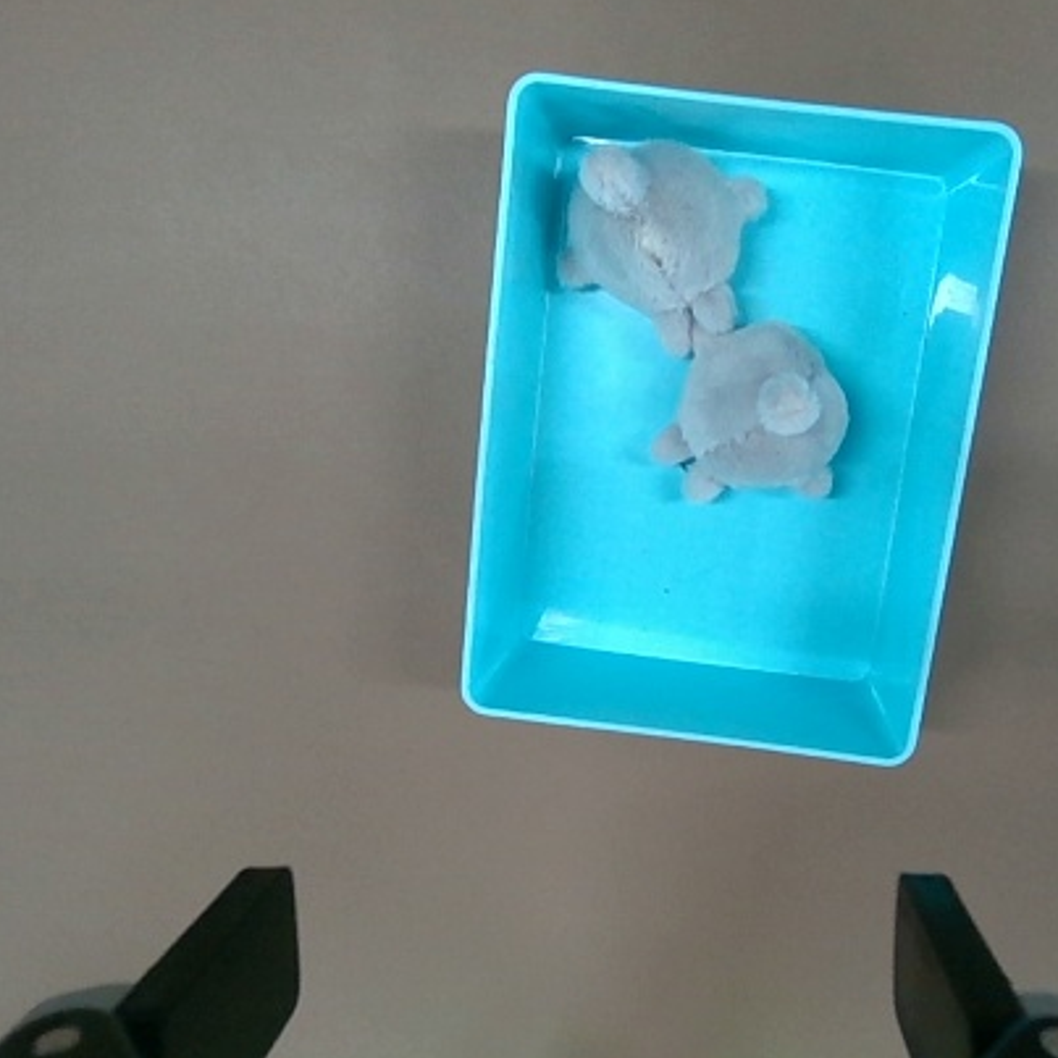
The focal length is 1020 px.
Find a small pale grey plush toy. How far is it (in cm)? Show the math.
Pixel: (660, 219)
Endpoints: (567, 220), (737, 266)
Span in pixels = √((737 - 567)² + (266 - 220)²) = 176 px
Real span ≈ 9.2 cm
Distance = focal length × real span / span in pixels = 1020 × 9.2 / 176 = 53.3 cm
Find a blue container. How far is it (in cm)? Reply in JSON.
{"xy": [765, 620], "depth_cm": 62.7}
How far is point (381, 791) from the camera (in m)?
0.664
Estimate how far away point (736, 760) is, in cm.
64.7
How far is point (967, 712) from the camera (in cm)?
63.3
